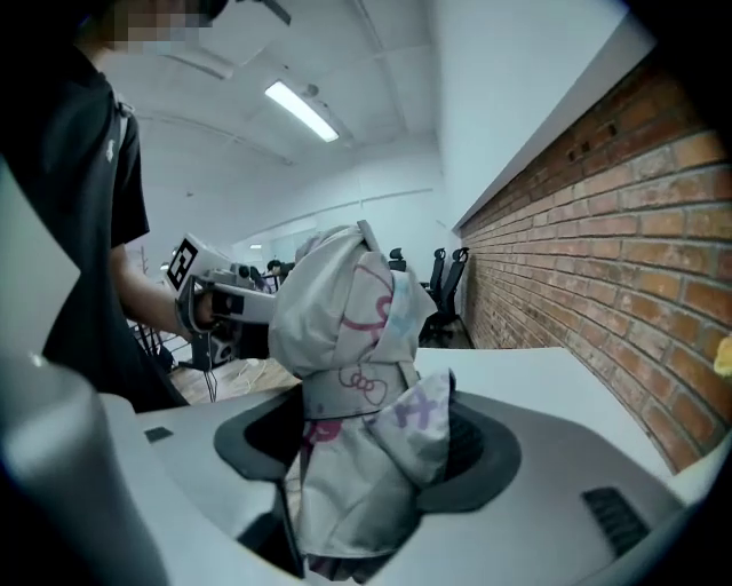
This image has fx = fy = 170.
1. Tell me the distance between the camera and the point at column 490, row 172. Give it in metres. Roughly is fine. Digits only.
0.7
2. Tell me the distance between the camera and the point at column 289, row 177. Give it in metres. Roughly is fine. Digits only.
2.9
3. Tell me the distance between the camera and the point at column 275, row 238. Give it in metres. Roughly is fine. Digits only.
3.5
